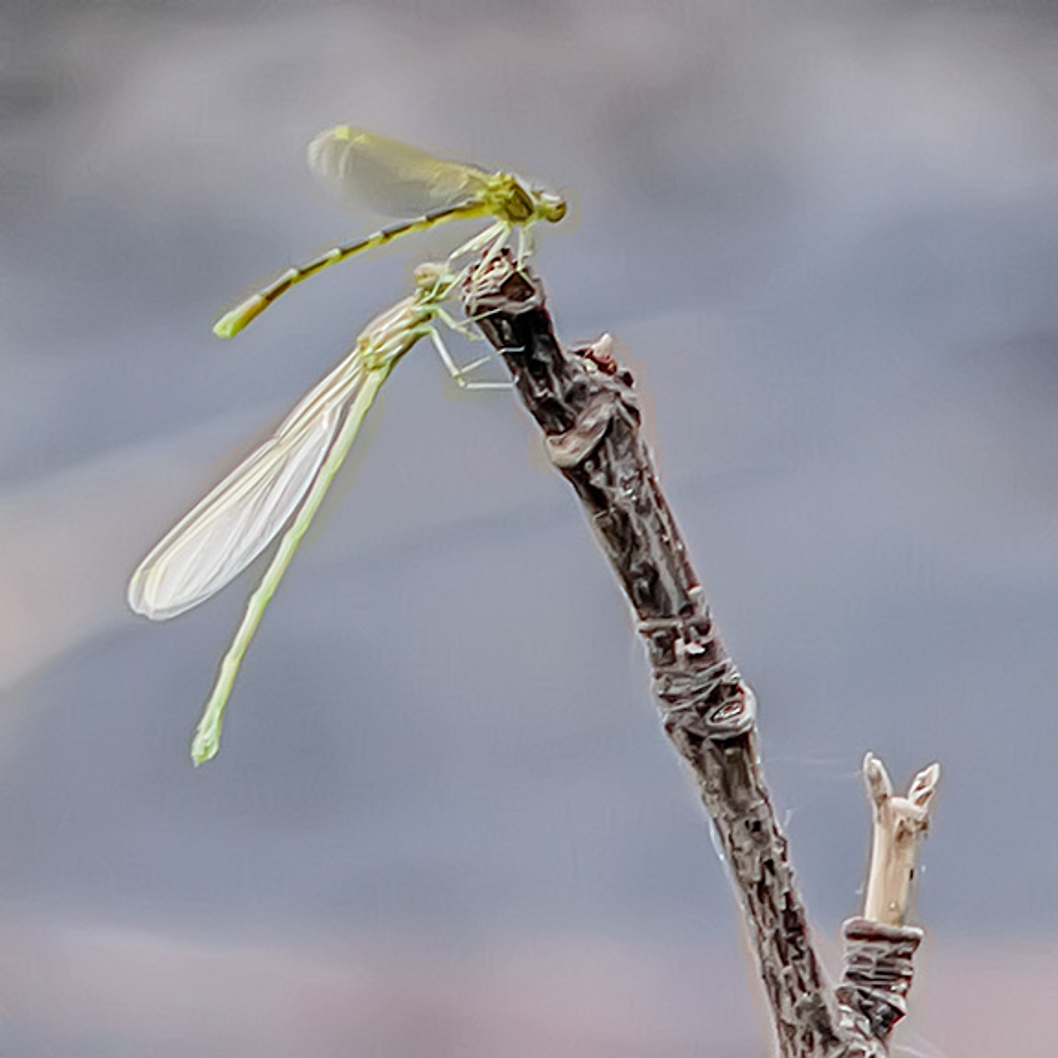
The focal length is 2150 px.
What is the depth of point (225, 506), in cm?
15.0
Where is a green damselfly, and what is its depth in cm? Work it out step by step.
Location: (402, 195)
Opposite edges: (218, 321), (560, 195)
Size in pixels = sqrt((560 - 218)^2 + (321 - 195)^2) = 364 px
Physical size: about 2.4 cm
Depth = focal length * physical size / size in pixels = 2150 * 2.4 / 364 = 14.2 cm
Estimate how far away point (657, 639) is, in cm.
13.9
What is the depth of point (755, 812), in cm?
14.2
